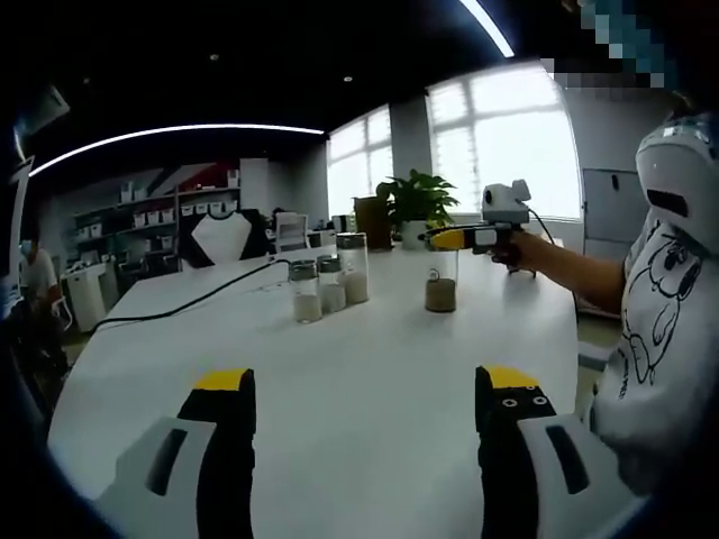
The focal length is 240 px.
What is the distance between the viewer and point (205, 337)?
28.1cm

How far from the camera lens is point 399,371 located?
220 millimetres

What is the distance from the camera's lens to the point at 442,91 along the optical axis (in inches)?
89.95

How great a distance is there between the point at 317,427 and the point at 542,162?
8.622ft

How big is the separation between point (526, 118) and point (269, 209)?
522.4cm

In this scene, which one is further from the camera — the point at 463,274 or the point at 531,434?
the point at 463,274

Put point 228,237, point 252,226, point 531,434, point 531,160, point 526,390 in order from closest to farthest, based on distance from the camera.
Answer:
1. point 531,434
2. point 526,390
3. point 228,237
4. point 252,226
5. point 531,160

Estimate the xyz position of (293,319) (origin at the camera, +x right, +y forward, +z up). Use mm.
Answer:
(-115, 357, -86)

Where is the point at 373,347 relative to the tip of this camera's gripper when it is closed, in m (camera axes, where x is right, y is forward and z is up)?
(0.012, 0.145, -0.047)

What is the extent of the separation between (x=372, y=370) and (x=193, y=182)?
560.0 centimetres

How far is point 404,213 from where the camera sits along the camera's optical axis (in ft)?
3.426

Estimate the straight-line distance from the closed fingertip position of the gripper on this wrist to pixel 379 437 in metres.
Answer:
0.076

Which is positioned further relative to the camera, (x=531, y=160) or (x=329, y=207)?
(x=329, y=207)

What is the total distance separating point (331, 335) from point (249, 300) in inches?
9.84

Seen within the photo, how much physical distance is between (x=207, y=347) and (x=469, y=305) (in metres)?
0.413

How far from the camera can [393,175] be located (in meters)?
3.168

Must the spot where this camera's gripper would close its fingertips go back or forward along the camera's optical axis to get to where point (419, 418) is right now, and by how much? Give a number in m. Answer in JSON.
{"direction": "forward", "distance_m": 0.028}

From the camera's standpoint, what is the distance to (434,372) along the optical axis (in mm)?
211

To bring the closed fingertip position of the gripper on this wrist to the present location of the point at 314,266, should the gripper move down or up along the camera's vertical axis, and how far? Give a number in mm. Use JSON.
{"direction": "up", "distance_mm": 49}

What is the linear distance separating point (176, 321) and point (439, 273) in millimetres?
472

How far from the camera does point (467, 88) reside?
201.4 centimetres

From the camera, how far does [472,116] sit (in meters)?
2.119

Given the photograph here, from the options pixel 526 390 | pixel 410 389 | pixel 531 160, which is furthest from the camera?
pixel 531 160

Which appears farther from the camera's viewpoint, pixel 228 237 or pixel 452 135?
pixel 452 135

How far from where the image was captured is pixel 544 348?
0.210 meters

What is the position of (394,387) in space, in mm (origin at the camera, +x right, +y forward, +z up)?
(27, 194, -112)

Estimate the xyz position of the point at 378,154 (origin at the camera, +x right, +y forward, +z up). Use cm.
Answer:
(19.1, 338.4, 173.9)
